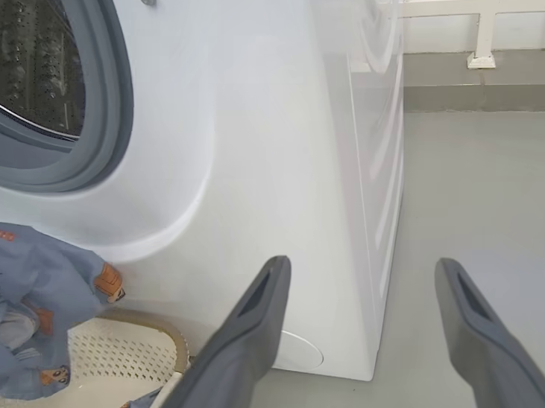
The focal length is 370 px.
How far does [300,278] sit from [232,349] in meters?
0.247

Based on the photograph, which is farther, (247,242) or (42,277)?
(42,277)

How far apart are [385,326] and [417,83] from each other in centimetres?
62.8

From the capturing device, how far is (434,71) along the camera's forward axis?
88.1cm

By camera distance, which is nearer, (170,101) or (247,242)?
(170,101)

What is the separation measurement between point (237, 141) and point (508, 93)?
31.82 inches

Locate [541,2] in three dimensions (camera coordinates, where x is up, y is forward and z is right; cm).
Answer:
(45.9, 70.0, 59.6)

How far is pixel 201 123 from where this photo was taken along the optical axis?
25.4 centimetres

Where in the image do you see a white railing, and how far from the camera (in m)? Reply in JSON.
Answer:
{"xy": [485, 7], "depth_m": 0.750}

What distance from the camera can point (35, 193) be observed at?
0.402 m

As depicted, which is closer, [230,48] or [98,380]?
[230,48]

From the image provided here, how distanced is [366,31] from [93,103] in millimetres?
201

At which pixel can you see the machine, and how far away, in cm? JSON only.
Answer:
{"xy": [261, 127], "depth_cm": 22.2}

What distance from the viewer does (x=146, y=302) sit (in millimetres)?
441

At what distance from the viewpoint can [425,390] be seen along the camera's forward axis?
412mm

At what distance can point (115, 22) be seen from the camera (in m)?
0.238

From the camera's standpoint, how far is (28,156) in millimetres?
420

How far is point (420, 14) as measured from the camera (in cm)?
80.9

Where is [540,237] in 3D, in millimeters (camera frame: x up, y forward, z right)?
(-56, 514, 432)
